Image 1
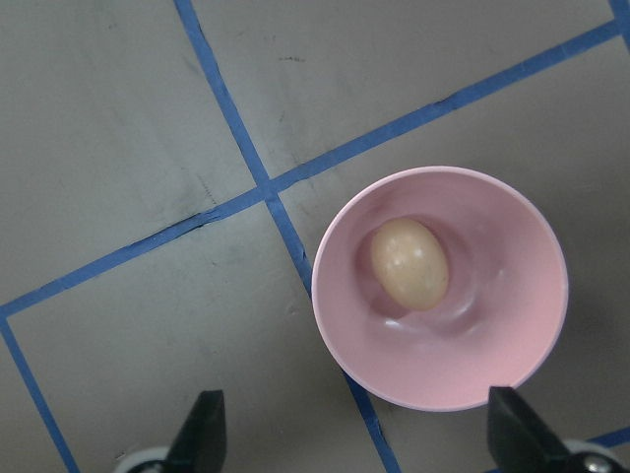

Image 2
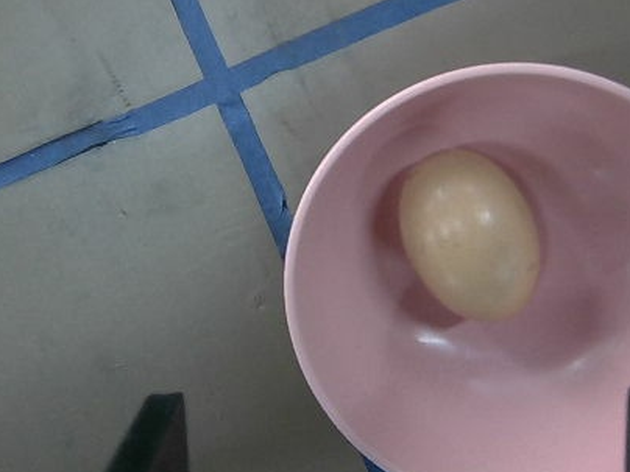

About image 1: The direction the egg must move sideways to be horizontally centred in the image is left.
